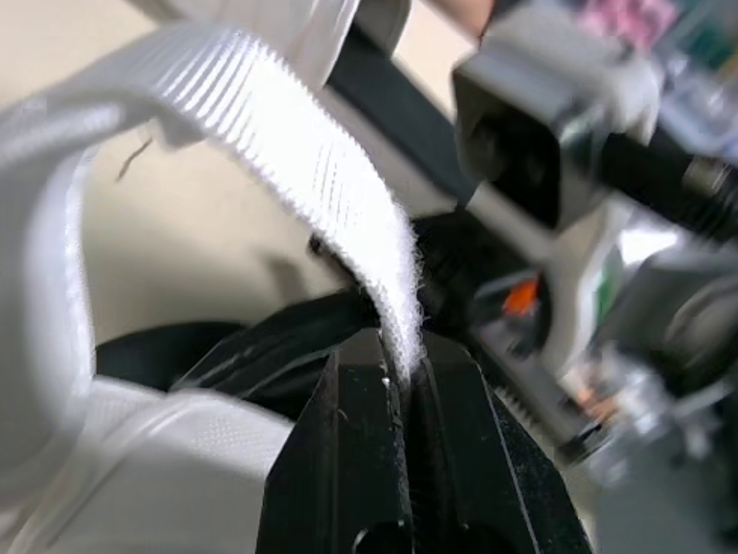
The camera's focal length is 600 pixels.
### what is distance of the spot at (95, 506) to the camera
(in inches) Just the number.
3.7

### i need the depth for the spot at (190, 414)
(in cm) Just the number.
11.6

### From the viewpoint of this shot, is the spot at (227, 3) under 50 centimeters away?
yes

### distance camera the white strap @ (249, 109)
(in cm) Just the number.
6.4

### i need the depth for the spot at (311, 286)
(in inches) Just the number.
9.6

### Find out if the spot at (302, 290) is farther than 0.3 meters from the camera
no

